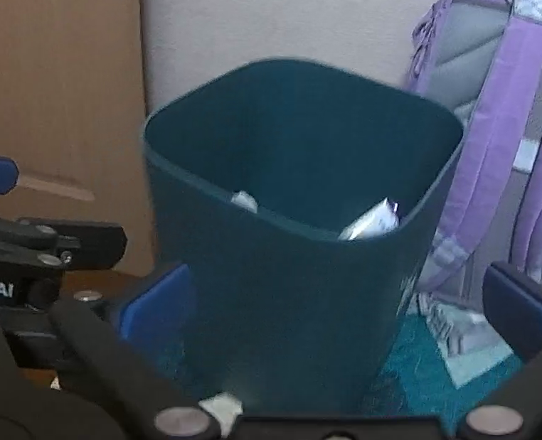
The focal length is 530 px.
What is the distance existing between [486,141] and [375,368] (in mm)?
268

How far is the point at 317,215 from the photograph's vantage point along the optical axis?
1.929 ft

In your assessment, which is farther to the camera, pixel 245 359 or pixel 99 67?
pixel 99 67

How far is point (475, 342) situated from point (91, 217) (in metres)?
0.815

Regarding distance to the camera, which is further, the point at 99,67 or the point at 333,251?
the point at 99,67

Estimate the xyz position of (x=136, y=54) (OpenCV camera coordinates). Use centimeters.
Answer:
(-23.1, -27.0, 84.1)

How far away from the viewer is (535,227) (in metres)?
0.536

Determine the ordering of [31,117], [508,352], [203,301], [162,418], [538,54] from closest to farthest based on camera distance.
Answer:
[162,418], [203,301], [538,54], [508,352], [31,117]

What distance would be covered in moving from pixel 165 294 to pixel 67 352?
0.035 m

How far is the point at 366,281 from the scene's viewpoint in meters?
0.344

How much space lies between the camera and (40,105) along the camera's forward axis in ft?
3.075

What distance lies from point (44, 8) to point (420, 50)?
2.071 ft

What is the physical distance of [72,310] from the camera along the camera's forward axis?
0.301 feet

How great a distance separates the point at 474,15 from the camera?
55.0 centimetres

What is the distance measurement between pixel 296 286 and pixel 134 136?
0.667 m

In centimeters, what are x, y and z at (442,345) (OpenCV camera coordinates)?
(19.9, 15.3, 59.5)

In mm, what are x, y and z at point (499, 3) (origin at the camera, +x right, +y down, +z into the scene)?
(261, -248, 532)

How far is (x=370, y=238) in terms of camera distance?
1.023ft

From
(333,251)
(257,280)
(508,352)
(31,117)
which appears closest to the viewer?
(333,251)

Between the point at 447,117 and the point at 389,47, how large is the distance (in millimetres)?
333

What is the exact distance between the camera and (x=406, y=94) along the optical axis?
465mm

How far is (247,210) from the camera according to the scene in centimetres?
32.7

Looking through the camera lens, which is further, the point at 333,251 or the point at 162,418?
the point at 333,251
